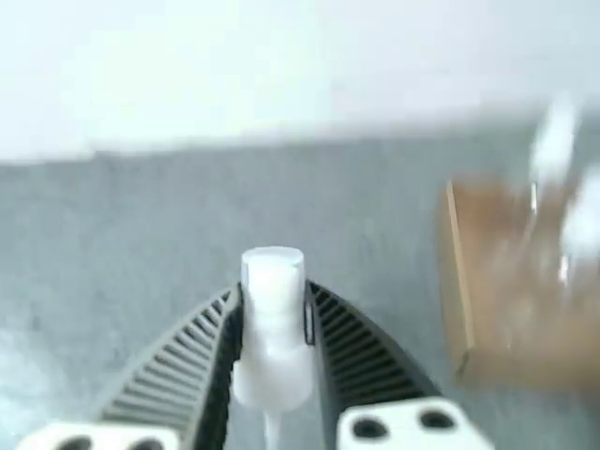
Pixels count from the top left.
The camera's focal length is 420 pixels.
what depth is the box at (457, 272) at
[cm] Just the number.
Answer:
32.0
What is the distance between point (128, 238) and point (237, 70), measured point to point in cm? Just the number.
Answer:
20.3
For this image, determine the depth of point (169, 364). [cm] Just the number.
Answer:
8.9
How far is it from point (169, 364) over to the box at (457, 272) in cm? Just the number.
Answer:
27.4
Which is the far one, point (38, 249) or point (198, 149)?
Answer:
point (198, 149)
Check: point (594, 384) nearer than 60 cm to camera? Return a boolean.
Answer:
true
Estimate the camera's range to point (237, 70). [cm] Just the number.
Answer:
43.8
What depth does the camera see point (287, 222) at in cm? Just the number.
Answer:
42.4
